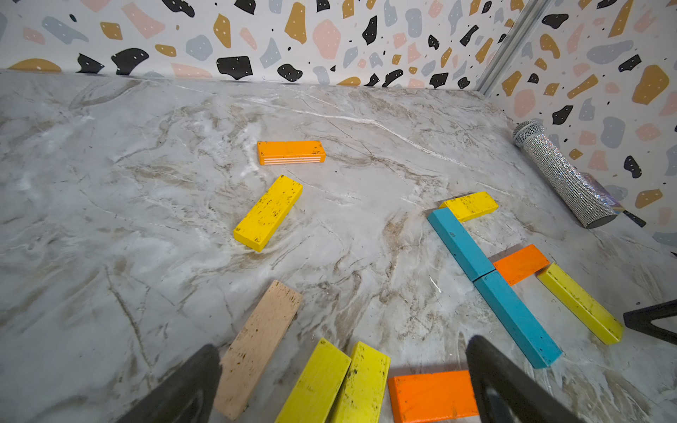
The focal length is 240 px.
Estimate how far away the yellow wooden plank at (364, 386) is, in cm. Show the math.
Physical span ≈ 3.2 cm
Edge pixels: (343, 381), (384, 391)
Span in pixels = √((384 − 343)² + (391 − 381)²) = 42 px
Distance from the camera = focal length × physical span / span in pixels = 240 × 3.2 / 42 = 18.3 cm
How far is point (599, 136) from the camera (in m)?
0.51
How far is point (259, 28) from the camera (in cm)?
38.9
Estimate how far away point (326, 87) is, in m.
0.45
